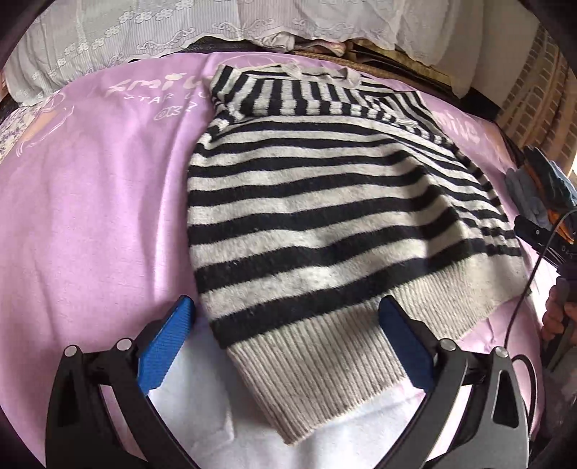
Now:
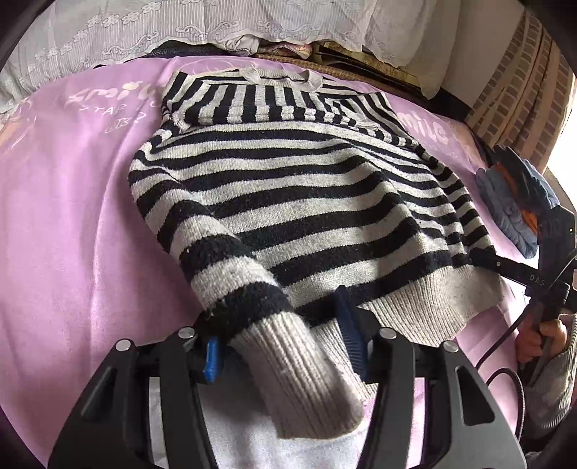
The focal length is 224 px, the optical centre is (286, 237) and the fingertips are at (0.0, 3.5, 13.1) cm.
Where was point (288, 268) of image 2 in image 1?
[352, 242]
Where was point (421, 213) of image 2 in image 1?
[457, 206]
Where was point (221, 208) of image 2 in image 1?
[286, 188]
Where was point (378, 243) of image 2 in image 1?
[426, 227]
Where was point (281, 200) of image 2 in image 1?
[340, 184]
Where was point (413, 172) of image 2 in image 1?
[449, 169]
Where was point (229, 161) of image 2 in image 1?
[289, 149]
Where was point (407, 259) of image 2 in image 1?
[450, 243]
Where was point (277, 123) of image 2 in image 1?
[328, 117]
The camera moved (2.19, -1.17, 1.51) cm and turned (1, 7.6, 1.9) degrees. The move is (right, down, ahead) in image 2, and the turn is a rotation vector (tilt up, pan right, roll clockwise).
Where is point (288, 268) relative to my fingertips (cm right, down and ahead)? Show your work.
Same point in image 1: (352, 242)
Lens distortion: small
Corrected for the turn = (352, 242) rotated by (-1, -7.6, -1.9) degrees = (321, 244)
Shift in x = 321 - 288 = 33 px
Pixels from centre = 321 - 286 = 35 px
Depth = (focal length * move right - pixels from centre * move ahead) / shift = (224 * 2.19 - 35 * 1.51) / 33 = (490.56 - 52.85) / 33 = 437.71 / 33 = 13.3 cm
Right of the camera = (x - centre x) * depth / focal length = (288 - 286) * 13.3 / 224 = 0.1 cm
Down from the camera = (y - centre y) * depth / focal length = (268 - 237) * 13.3 / 224 = 1.8 cm
Offset = (right, down, depth) - fingertips = (0.1, 1.8, 13.3) - (0.0, 3.5, 13.1) = (0.1, -1.7, 0.2) cm
Is that point where the fingertips would close? maybe
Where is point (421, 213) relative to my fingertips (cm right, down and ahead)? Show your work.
Same point in image 1: (457, 206)
Lens distortion: too large to triangulate
Depth by eye ≈ 19.7 cm
Right of the camera ≈ 13.7 cm
Down from the camera ≈ -2.4 cm
Offset = (right, down, depth) - fingertips = (13.7, -2.4, 19.7) - (0.0, 3.5, 13.1) = (13.7, -5.9, 6.6) cm
Is that point where the fingertips would close? no
